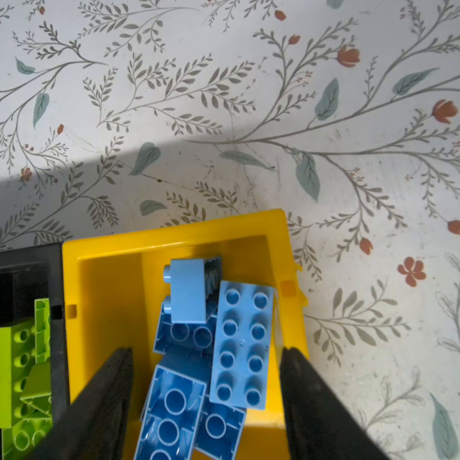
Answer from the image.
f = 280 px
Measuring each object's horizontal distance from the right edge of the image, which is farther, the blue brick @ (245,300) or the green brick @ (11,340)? The green brick.
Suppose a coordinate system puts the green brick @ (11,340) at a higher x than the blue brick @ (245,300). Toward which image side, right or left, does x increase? Left.
